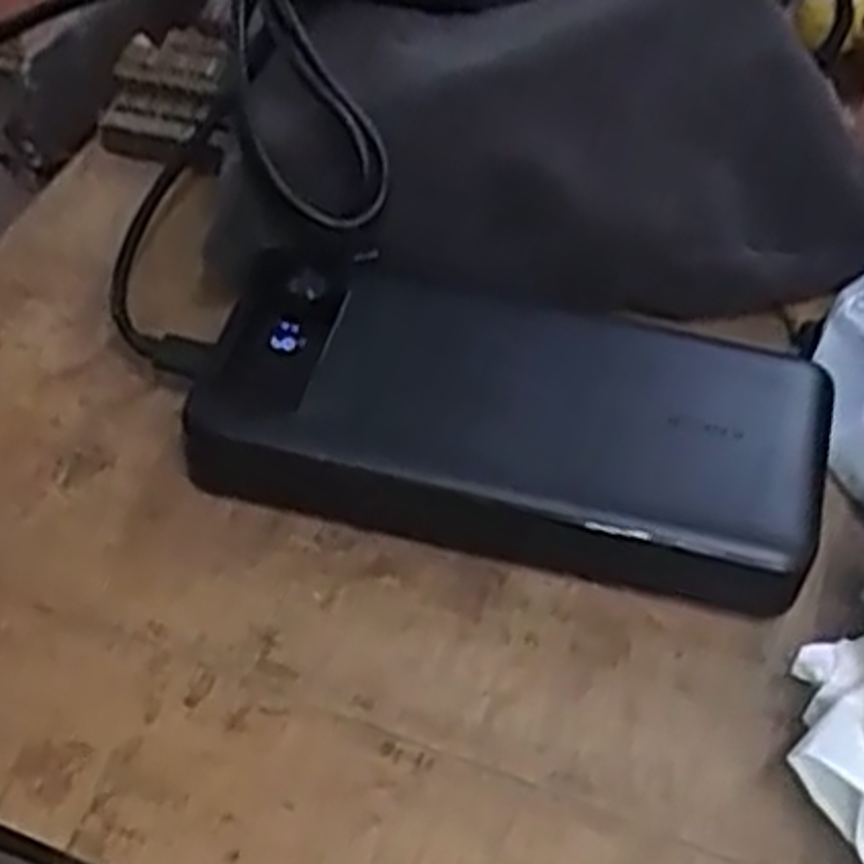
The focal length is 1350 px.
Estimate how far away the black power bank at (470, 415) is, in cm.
34.4
